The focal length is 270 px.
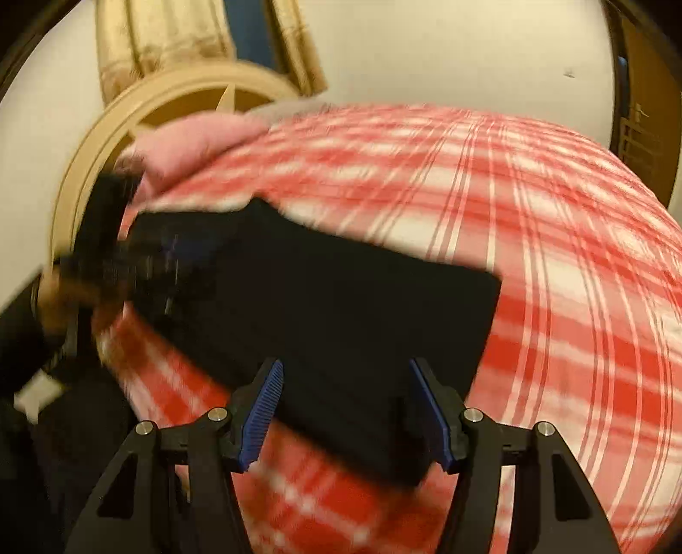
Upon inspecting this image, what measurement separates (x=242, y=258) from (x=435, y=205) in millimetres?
234

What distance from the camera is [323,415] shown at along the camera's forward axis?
0.480 ft

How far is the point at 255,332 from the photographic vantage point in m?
0.202

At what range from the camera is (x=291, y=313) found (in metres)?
0.208

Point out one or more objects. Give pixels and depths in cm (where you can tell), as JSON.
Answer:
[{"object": "tan round headboard", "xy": [124, 118]}, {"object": "pink pillow", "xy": [189, 144], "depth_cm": 68.5}, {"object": "plaid cover", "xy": [555, 256], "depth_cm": 20.7}, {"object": "pants", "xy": [331, 308], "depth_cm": 20.4}]

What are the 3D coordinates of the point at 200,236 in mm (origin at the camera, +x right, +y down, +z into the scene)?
(-191, -57, 322)

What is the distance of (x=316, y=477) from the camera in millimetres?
127

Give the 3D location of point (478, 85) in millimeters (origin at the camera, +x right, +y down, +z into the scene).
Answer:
(1074, -1547, 1467)

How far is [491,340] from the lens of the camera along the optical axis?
6.35 inches

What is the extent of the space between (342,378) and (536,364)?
13.7 cm

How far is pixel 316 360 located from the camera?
174mm

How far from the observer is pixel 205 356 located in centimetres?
20.2

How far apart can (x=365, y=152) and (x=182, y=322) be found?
48.8 centimetres

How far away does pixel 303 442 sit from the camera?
5.67 inches

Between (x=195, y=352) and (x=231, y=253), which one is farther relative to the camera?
(x=231, y=253)

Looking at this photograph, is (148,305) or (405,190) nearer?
(148,305)

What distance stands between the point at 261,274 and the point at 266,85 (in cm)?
172.6

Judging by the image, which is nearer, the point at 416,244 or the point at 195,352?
the point at 195,352
